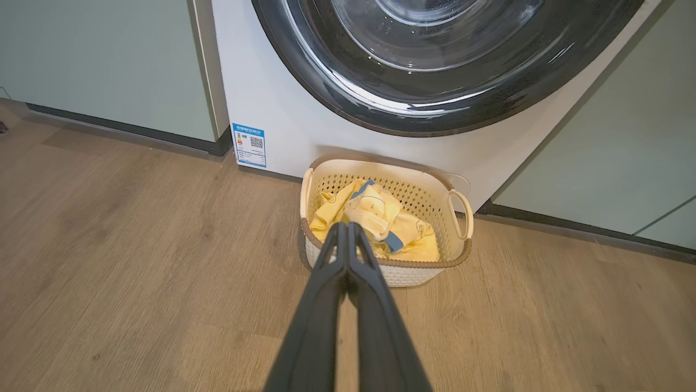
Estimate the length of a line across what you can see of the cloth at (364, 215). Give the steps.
Actual span ≈ 21.9 cm
Endpoints: (321, 204), (434, 235)
Apparent span = √((434 − 321)² + (235 − 204)²) = 117 px
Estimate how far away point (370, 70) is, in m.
0.414
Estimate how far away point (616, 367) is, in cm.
48.7
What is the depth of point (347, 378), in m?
0.419
